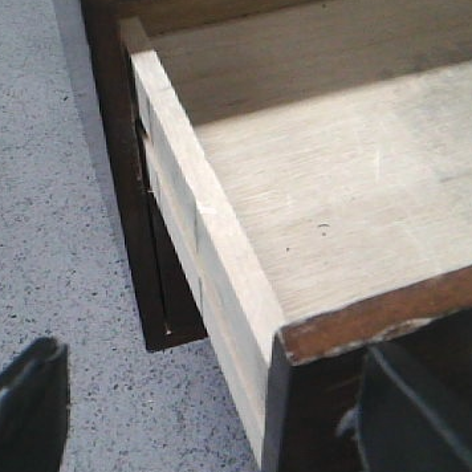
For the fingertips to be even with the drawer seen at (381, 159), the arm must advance 16 centimeters.
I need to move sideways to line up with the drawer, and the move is 7 centimeters to the right.
